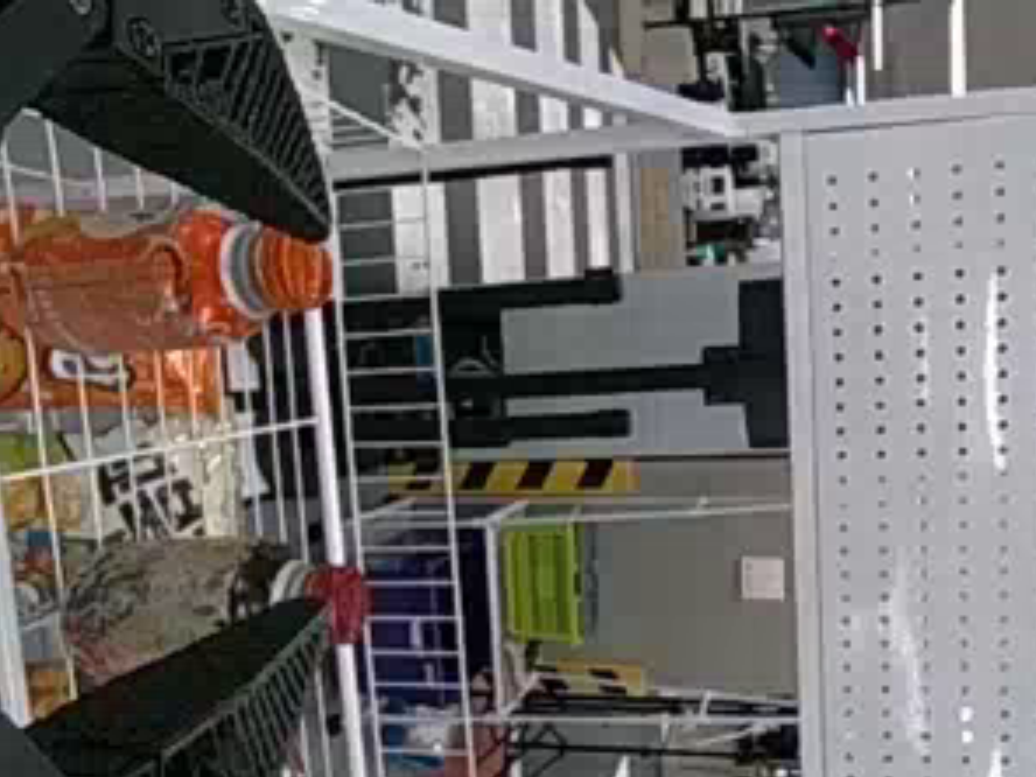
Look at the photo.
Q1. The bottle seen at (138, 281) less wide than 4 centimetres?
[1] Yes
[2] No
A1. 2

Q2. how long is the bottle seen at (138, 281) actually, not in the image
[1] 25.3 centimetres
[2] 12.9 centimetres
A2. 2

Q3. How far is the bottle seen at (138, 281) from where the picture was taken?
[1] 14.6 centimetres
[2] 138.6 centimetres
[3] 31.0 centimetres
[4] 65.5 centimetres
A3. 3

